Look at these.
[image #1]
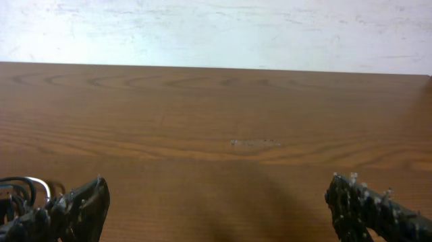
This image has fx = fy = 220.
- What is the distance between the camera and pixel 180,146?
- 35.8 centimetres
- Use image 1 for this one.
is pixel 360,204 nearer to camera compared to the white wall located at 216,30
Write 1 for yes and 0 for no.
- 1
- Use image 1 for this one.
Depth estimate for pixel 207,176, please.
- 30.8 centimetres
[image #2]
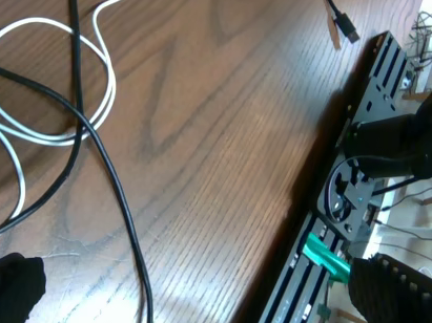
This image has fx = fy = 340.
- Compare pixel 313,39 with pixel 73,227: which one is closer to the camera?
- pixel 73,227
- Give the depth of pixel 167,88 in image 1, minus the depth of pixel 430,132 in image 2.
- 22.0 centimetres
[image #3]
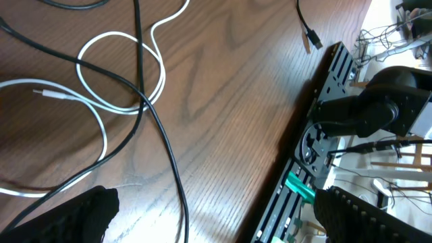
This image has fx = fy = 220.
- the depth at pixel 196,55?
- 30.1 centimetres
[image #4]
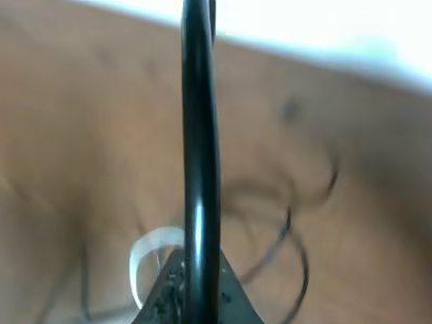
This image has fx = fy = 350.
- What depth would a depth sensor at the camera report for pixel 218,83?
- 52.6 centimetres
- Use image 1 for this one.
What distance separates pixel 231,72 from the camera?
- 60.0 centimetres
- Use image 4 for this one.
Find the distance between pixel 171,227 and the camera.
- 44.9 centimetres
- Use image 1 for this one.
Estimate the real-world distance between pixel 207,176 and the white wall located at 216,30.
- 40.0 centimetres
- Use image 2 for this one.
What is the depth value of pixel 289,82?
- 38.4 centimetres
